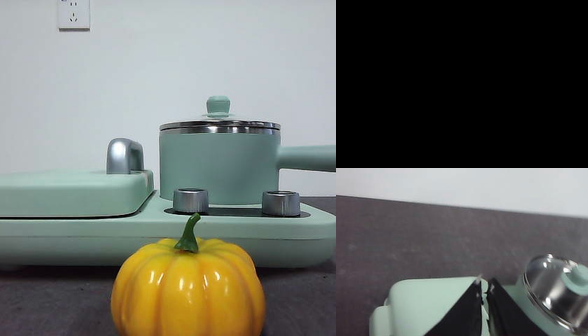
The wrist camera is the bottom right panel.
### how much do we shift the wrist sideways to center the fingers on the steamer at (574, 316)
Right 13.1cm.

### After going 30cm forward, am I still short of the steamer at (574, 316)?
No.

